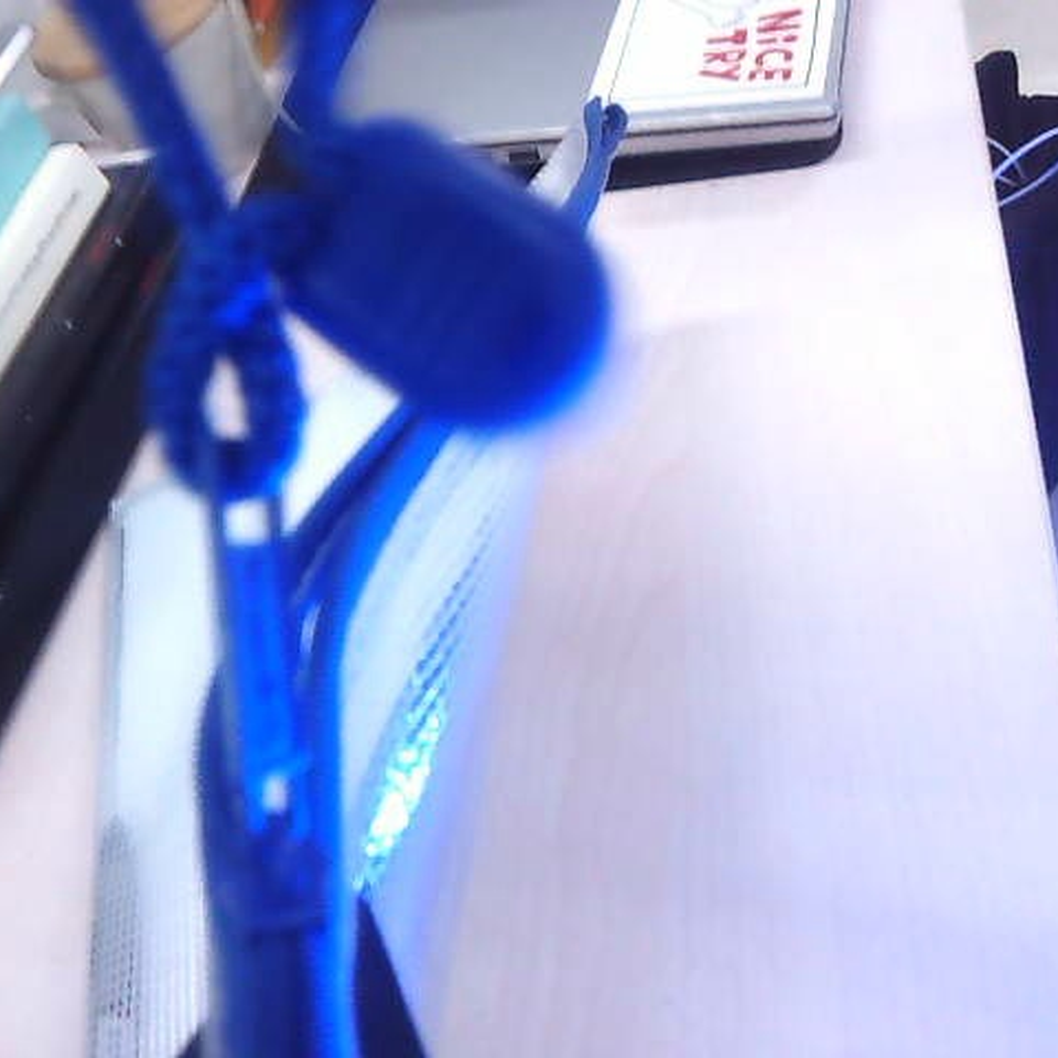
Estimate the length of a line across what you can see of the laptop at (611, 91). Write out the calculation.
True span ≈ 21.5 cm
Endpoints: (342, 91), (838, 91)
Apparent span = 838 - 342 = 496 px
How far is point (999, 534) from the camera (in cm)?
27.5
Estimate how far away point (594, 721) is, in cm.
27.9
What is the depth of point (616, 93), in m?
0.403
